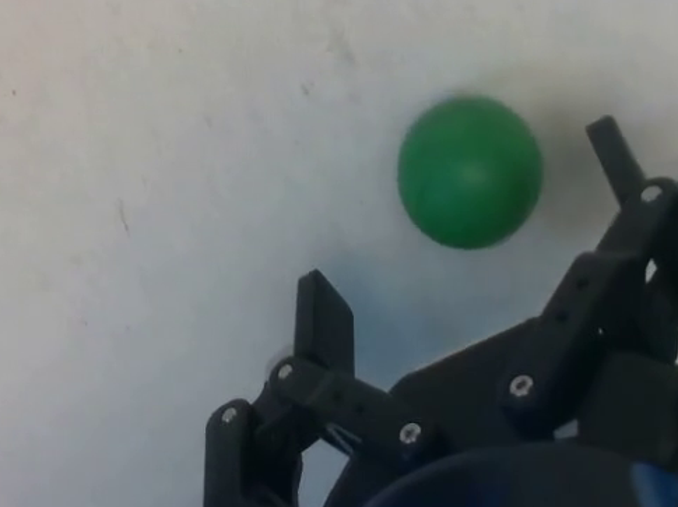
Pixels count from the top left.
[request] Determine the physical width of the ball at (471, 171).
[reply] 4.2 cm
